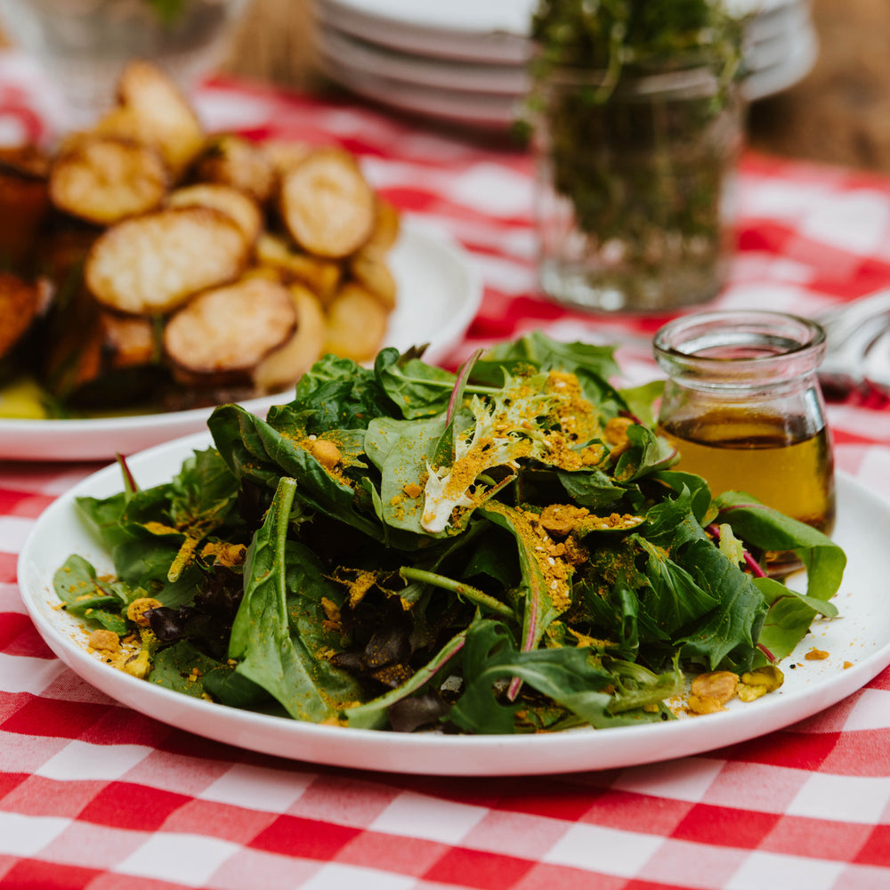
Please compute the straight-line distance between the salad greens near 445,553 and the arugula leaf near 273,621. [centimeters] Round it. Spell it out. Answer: Five centimetres
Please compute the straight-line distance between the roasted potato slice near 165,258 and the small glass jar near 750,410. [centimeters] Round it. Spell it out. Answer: Twenty-three centimetres
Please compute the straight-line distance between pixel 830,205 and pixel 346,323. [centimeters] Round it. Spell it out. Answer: Thirty-two centimetres
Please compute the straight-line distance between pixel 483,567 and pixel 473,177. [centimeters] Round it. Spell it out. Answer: Fifty-one centimetres
